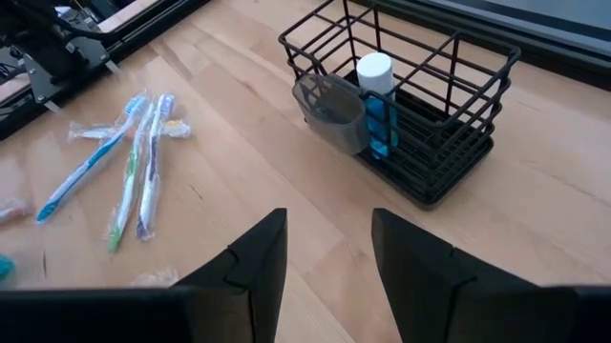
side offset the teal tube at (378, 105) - 38 mm right
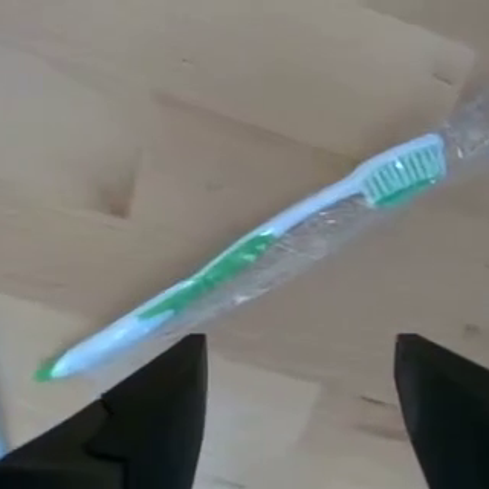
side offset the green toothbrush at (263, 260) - 10 mm left
